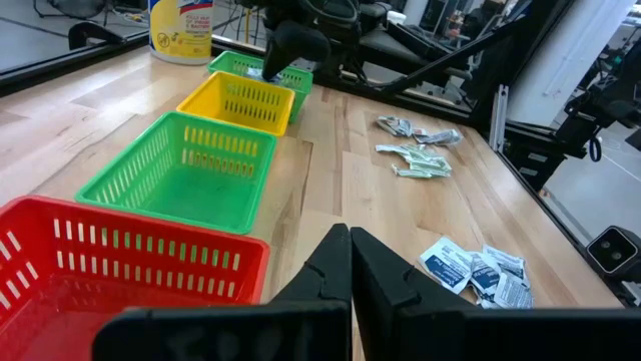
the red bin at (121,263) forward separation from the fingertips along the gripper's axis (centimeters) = 10
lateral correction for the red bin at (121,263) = left
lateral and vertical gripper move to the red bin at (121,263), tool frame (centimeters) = left 15 / down 7
